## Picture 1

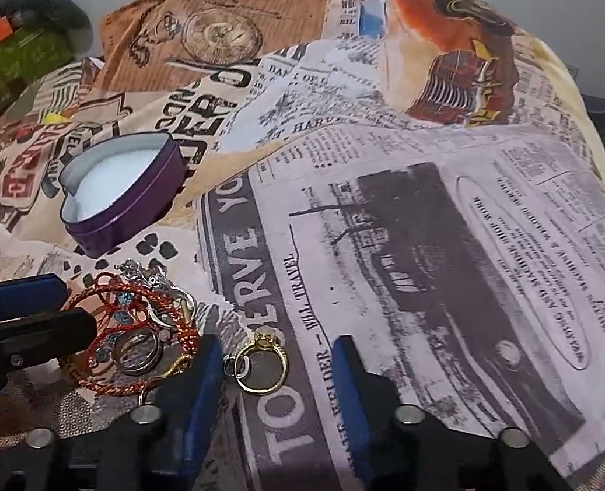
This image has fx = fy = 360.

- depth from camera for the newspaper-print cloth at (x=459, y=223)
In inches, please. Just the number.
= 7.3
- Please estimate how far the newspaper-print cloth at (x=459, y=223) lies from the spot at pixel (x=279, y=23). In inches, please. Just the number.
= 20.5
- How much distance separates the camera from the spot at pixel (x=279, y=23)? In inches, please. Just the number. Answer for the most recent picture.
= 20.9
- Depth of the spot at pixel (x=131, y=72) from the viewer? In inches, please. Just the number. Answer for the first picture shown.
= 18.0
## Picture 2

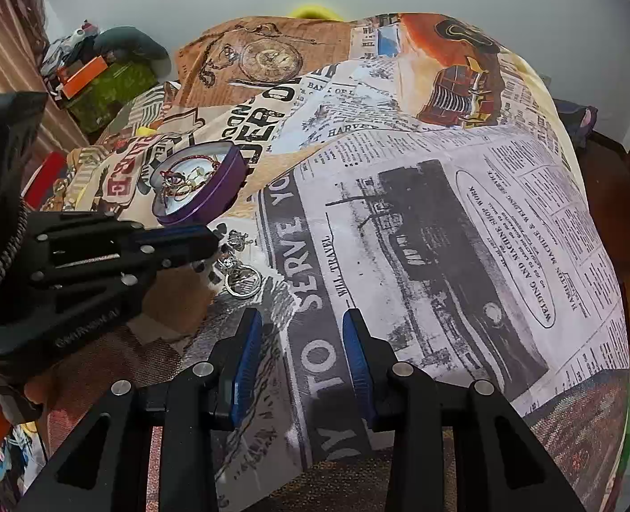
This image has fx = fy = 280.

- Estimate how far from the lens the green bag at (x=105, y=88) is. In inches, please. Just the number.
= 37.3
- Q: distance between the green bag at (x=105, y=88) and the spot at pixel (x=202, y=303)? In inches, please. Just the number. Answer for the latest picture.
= 62.9
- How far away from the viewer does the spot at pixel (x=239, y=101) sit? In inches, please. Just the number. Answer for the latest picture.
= 16.6
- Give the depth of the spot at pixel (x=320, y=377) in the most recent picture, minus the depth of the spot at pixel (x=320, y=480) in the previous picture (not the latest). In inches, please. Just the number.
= 0.8
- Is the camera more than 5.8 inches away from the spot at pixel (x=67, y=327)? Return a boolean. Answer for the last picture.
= false
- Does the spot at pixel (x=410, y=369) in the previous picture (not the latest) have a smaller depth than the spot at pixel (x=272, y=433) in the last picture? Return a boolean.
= false
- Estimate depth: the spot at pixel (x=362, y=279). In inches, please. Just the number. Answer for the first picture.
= 6.2
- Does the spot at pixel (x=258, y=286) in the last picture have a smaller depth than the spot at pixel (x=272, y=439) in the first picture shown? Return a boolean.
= false
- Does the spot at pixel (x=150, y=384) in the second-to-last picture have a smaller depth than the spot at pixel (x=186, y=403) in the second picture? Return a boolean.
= false
